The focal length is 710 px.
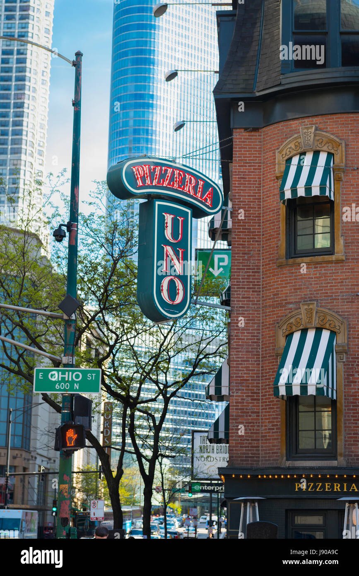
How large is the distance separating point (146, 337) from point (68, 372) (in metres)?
17.2

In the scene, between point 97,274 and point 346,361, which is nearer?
point 346,361

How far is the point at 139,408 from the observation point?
32.3 meters

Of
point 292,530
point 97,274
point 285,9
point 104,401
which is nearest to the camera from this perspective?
point 292,530

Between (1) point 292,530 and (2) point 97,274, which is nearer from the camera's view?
(1) point 292,530

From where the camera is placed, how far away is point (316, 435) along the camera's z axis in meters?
16.6

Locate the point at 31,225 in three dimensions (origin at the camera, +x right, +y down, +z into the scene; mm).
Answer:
(-6013, -2552, 28969)

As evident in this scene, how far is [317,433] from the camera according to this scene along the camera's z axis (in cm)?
1664

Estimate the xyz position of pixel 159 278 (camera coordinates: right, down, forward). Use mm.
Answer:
(-507, -233, 17797)

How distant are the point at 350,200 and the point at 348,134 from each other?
1.72 metres

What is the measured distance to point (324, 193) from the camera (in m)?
16.9

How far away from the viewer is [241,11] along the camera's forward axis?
20.9 m

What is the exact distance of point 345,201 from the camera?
690 inches

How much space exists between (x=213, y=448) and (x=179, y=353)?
4.47m

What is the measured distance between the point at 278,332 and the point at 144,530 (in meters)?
16.7

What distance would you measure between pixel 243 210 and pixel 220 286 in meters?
11.5

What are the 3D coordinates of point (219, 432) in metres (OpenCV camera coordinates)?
(1.05, 3.78, 18.61)

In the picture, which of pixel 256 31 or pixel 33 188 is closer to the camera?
pixel 256 31

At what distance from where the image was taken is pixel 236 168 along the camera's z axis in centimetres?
1886

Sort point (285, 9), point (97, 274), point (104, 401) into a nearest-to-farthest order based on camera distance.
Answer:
point (285, 9)
point (97, 274)
point (104, 401)

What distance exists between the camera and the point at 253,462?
55.8 ft

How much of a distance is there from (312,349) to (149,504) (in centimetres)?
1687

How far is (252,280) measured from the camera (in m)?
18.2
